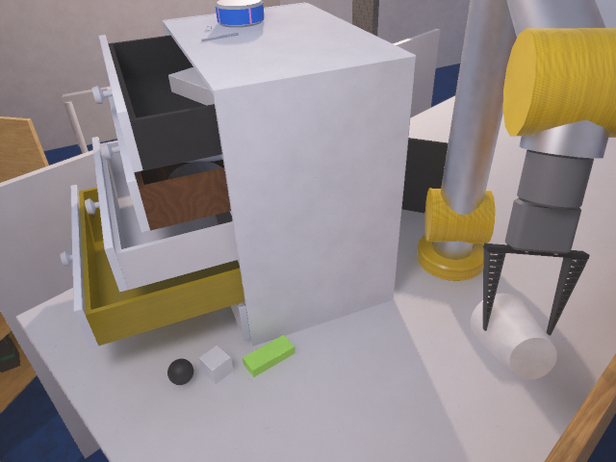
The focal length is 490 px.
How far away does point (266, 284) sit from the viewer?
0.813 metres

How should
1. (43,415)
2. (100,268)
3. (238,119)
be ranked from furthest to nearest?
1. (43,415)
2. (100,268)
3. (238,119)

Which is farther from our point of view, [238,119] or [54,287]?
[54,287]

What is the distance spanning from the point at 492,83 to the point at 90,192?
2.629ft

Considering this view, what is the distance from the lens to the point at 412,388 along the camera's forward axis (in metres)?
0.800

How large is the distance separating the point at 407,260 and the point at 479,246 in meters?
0.153

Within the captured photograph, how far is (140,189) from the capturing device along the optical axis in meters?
0.650

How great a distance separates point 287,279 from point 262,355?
0.141 meters

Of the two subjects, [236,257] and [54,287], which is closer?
[236,257]

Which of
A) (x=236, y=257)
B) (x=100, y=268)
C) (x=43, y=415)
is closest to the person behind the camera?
(x=236, y=257)

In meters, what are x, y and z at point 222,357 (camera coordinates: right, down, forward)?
(-0.143, 0.212, 0.817)

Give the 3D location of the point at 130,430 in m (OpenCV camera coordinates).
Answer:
(-0.275, 0.310, 0.756)

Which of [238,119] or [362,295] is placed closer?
[238,119]

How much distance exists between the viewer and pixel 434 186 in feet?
3.742

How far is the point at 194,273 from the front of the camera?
893 millimetres

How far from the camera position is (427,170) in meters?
1.120

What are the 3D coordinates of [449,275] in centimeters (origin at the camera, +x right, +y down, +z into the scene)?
(28.9, 9.1, 99.4)

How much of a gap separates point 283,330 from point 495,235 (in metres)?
0.557

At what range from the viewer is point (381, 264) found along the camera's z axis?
0.897 meters

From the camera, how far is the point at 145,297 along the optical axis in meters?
0.750

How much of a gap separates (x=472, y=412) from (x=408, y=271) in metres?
0.338

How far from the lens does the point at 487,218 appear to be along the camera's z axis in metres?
0.932

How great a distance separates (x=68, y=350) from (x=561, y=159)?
850mm
